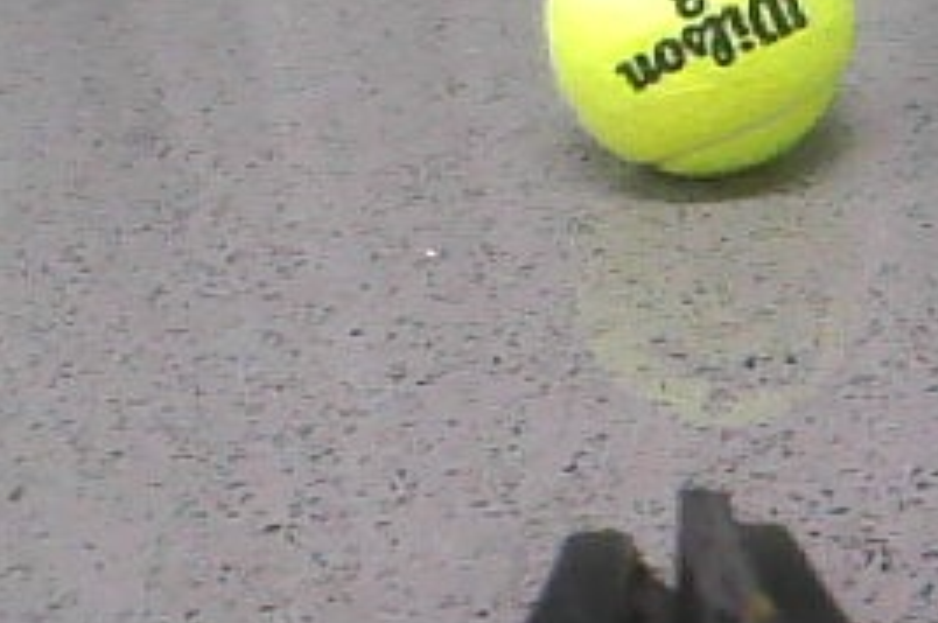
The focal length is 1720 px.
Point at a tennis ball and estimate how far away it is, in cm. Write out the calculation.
Location: (701, 19)
Opposite edges: (544, 21), (855, 21)
Size in the image = 855 - 544 = 311 px
Physical size: about 6.6 cm
Depth = focal length * physical size / size in the image = 1720 * 6.6 / 311 = 36.5 cm
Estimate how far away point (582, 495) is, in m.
0.27
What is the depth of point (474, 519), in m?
0.27
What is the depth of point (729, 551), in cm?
10.9
